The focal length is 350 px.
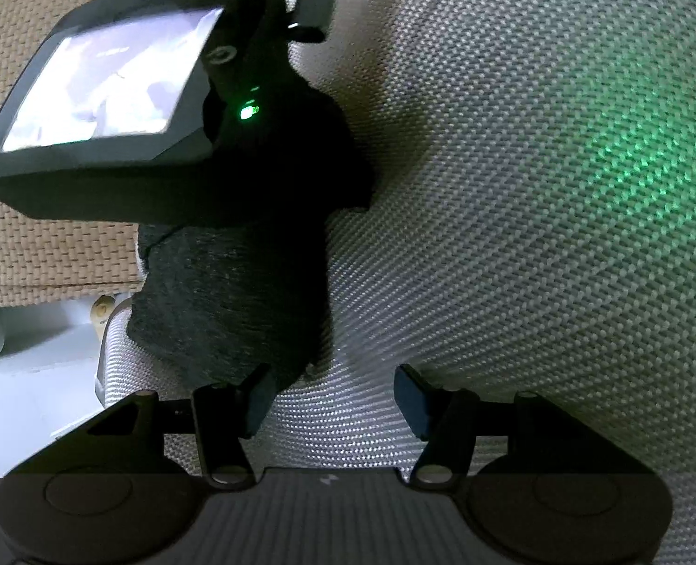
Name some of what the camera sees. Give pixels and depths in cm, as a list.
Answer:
- grey woven cushion (503,220): 11.4 cm

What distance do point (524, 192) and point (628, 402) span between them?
3.06 inches

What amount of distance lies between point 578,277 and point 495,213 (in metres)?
0.038

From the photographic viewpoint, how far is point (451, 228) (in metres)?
0.132

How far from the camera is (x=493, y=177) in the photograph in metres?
0.115

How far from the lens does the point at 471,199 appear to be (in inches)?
4.87

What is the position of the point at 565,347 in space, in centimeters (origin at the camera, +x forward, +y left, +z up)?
(9.6, -7.0, -2.0)

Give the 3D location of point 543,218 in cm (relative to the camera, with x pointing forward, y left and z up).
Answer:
(10.1, -6.4, 2.1)

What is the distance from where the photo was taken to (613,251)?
0.269ft

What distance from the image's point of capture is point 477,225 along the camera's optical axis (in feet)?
0.403

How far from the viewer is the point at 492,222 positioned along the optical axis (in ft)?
0.386

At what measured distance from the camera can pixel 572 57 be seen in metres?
0.080

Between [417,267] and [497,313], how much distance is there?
0.042 m

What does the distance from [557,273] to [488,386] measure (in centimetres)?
5.0

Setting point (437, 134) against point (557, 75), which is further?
point (437, 134)

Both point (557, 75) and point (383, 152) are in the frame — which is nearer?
point (557, 75)

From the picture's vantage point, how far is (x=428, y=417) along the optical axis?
10.4cm

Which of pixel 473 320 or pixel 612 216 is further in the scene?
pixel 473 320
